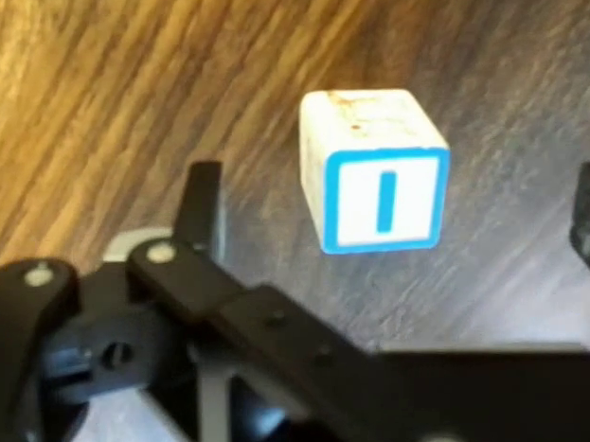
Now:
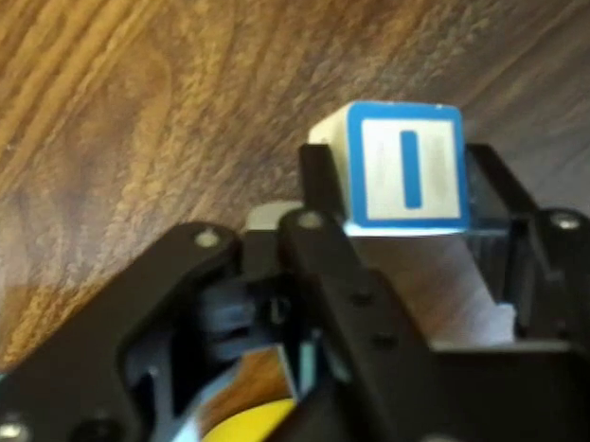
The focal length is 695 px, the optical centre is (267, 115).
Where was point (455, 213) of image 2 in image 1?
moved
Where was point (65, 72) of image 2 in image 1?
hidden
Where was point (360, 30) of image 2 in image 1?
hidden
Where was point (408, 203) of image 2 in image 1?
moved
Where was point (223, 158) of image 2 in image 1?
hidden
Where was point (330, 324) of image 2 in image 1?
on the gripper
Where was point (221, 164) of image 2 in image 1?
hidden
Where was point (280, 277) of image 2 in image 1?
on the gripper
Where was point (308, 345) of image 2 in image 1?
on the gripper
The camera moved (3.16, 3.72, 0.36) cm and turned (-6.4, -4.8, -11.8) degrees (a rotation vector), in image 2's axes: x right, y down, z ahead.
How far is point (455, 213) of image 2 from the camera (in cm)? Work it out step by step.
Match in image 1: it moved, so can't triangulate
Depth by eye ≈ 16.0 cm
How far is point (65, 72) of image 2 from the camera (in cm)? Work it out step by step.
Match in image 1: hidden, so can't triangulate
Depth by eye ≈ 21.2 cm
